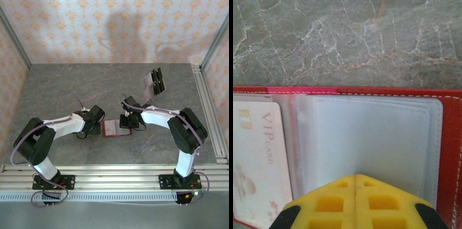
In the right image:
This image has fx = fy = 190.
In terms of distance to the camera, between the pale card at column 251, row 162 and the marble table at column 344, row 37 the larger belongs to the pale card.
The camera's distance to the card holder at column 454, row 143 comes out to 7.2 centimetres.
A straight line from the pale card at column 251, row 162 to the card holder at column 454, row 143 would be 11.8 centimetres long.
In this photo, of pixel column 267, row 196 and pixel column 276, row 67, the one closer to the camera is pixel column 276, row 67.
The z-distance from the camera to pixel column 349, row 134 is 9.0 centimetres.
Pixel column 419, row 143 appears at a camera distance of 7.7 centimetres.
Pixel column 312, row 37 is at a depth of 9.1 centimetres.
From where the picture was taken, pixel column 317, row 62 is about 9.3 centimetres away.
